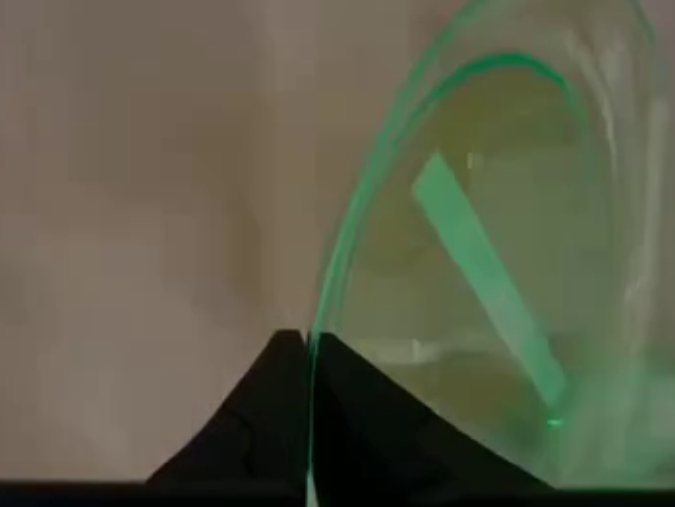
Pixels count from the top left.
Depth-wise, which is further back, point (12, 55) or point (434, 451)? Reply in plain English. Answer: I think point (12, 55).
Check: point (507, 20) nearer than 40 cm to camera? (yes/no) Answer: Yes
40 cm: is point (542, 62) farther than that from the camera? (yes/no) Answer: No
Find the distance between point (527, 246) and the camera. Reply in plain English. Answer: It's 21.0 cm away.
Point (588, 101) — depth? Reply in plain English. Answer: The camera is 20.2 cm from point (588, 101).
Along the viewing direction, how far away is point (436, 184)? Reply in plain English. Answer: Approximately 18.9 cm.
